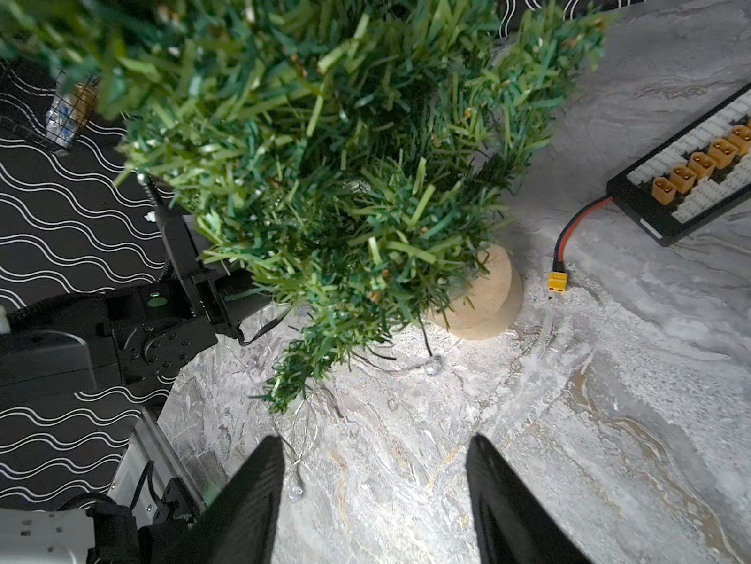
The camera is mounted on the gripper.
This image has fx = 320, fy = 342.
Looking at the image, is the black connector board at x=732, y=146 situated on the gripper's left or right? right
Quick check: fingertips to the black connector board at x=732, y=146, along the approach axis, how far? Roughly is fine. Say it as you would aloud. one hundred ninety millimetres
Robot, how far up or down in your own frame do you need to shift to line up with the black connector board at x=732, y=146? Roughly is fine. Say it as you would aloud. up: sixty-four millimetres
